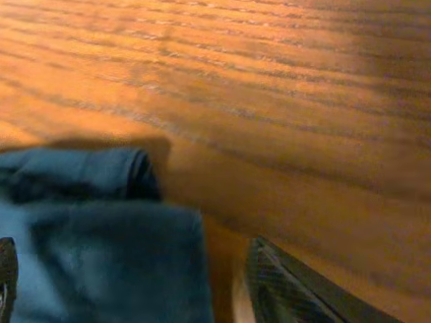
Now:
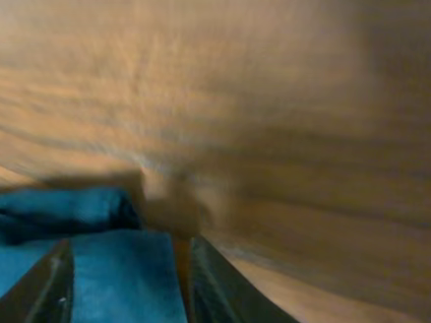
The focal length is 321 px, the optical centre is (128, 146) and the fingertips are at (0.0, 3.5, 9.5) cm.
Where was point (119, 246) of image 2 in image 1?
[136, 218]
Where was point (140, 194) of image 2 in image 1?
[162, 160]
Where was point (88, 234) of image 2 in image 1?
[100, 201]
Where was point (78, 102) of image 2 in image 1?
[99, 61]
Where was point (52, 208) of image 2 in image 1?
[64, 170]
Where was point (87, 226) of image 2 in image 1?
[101, 190]
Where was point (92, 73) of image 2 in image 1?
[118, 30]
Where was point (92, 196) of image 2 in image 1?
[111, 158]
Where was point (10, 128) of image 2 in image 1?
[23, 85]
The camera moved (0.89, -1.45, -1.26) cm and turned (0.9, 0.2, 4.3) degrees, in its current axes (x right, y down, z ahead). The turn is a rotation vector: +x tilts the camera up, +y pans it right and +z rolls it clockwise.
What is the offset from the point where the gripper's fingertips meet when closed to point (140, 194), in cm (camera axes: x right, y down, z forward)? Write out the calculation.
In image 1: (162, 160)
Lens distortion: small
With the camera's turn undone = (162, 160) rotated by (-0.9, -0.2, -4.3) degrees = (162, 162)
Parallax in y = 162 - 194 = -32 px
Pixels from centre = 162 - 146 = 16 px
Depth = (focal length * move down - pixels from centre * move ahead) / parallax = (321 * (-1.45) - 16 * (-1.26)) / (-32) = (-465.45 - (-20.16)) / (-32) = -445.29 / (-32) = 13.9 cm
Right of the camera = (x - centre x) * depth / focal length = (140 - 128) * 13.9 / 321 = 0.5 cm
Down from the camera = (y - centre y) * depth / focal length = (194 - 146) * 13.9 / 321 = 2.1 cm
From the fingertips = (right, down, depth) - fingertips = (0.5, 2.1, 13.9) - (0.0, 3.5, 9.5) = (0.5, -1.4, 4.4) cm
Between the fingers? no
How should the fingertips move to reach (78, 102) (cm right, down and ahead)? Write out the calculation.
In image 1: (99, 61)
Lens distortion: small
With the camera's turn undone = (99, 61) rotated by (-0.9, -0.2, -4.3) degrees = (92, 69)
Parallax in y = 69 - 102 = -33 px
Pixels from centre = 69 - 146 = -77 px
Depth = (focal length * move down - pixels from centre * move ahead) / parallax = (321 * (-1.45) - (-77) * (-1.26)) / (-33) = (-465.45 - 97.02) / (-33) = -562.47 / (-33) = 17.0 cm
Right of the camera = (x - centre x) * depth / focal length = (78 - 128) * 17.0 / 321 = -2.6 cm
Down from the camera = (y - centre y) * depth / focal length = (102 - 146) * 17.0 / 321 = -2.3 cm
From the fingertips = (right, down, depth) - fingertips = (-2.6, -2.3, 17.0) - (0.0, 3.5, 9.5) = (-2.6, -5.8, 7.5) cm
Between the fingers? no
